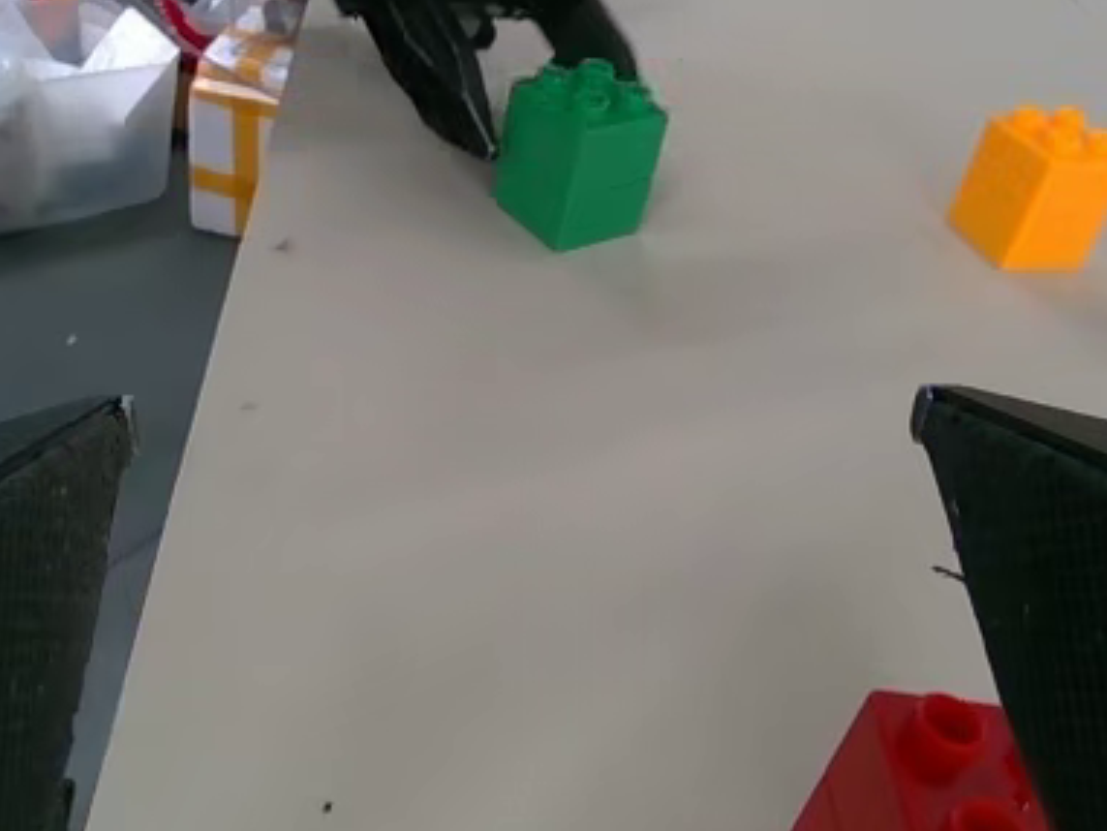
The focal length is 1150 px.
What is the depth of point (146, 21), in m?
1.329
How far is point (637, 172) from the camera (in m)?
0.316
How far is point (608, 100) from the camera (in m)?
0.302
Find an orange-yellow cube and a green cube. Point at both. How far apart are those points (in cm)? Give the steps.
Orange-yellow cube: pixel (1041, 184), depth ≈ 32.9 cm
Green cube: pixel (585, 132), depth ≈ 29.5 cm
Offset across the image ≈ 13.6 cm
Depth offset = 32.9 - 29.5 = 3.4 cm
Straight-line distance = sqrt(offset across the image^2 + depth offset^2) = sqrt(13.6^2 + 3.4^2) = 14.0 cm
